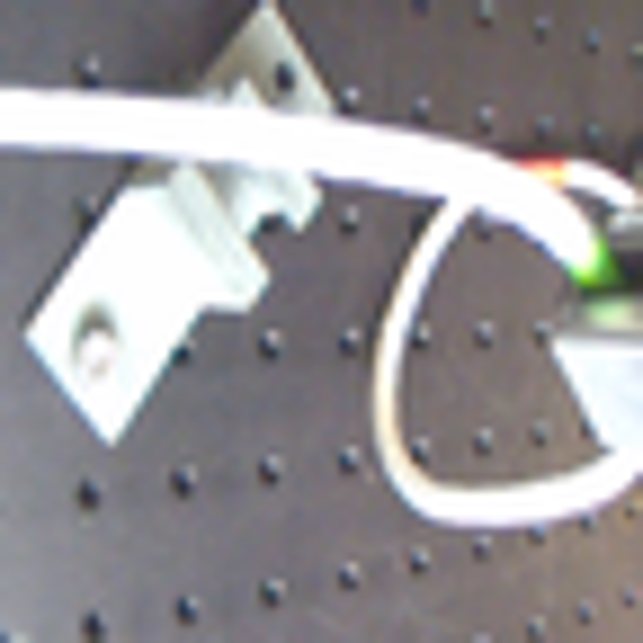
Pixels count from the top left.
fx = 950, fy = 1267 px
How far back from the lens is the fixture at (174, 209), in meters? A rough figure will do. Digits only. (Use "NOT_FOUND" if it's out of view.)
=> 0.21
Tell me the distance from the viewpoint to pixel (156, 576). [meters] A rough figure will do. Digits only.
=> 0.23
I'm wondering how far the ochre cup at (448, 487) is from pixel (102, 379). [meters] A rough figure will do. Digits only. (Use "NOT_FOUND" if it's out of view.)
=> NOT_FOUND
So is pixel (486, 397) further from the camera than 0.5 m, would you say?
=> No.
